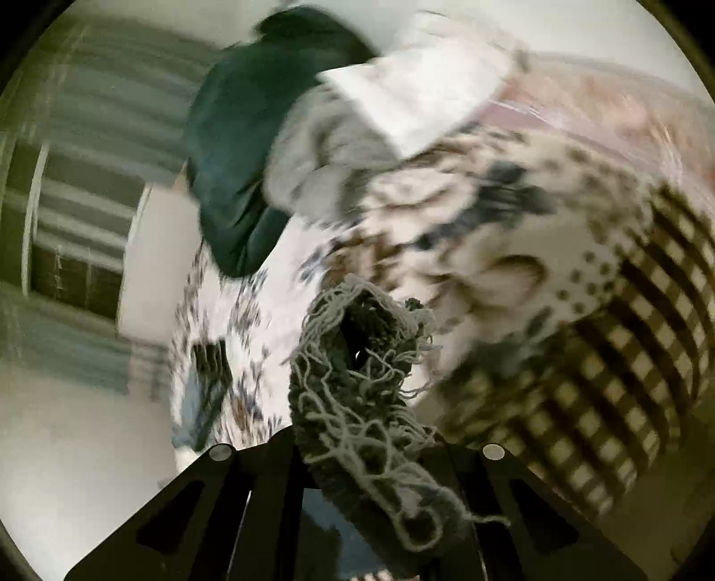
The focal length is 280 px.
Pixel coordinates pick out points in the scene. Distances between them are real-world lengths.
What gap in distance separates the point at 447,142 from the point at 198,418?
90.2 cm

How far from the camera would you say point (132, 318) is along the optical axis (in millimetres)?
1689

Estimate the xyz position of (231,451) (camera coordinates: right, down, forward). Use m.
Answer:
(-0.039, 0.048, 0.072)

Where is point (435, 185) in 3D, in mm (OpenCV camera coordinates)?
(109, -156, 341)

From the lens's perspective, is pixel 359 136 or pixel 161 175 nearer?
pixel 359 136

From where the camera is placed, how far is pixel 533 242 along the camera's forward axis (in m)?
0.226

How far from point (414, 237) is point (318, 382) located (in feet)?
0.979

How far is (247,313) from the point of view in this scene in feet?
2.283

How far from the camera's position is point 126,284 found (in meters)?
1.525

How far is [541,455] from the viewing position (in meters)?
0.164

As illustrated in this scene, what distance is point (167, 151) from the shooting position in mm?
1125

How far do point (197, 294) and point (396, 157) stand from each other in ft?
4.115

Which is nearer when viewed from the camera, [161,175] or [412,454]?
[412,454]

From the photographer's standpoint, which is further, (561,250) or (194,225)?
(194,225)

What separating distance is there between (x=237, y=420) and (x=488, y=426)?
593mm

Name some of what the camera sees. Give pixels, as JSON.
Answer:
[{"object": "window", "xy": [76, 249]}, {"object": "brown-checked sheet", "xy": [626, 403]}]

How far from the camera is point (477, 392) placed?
0.230 m

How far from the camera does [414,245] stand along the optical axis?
13.58 inches
